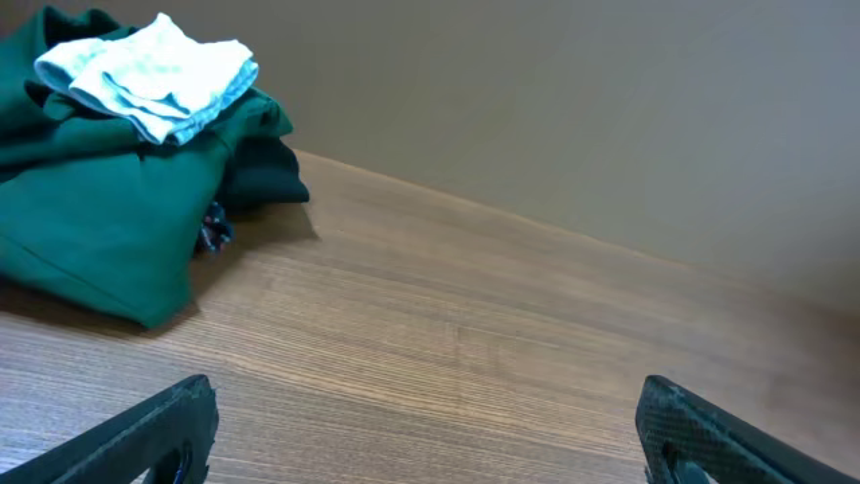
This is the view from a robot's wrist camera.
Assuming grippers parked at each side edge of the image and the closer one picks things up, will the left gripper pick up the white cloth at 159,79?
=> yes
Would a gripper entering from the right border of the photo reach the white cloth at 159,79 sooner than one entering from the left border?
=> no
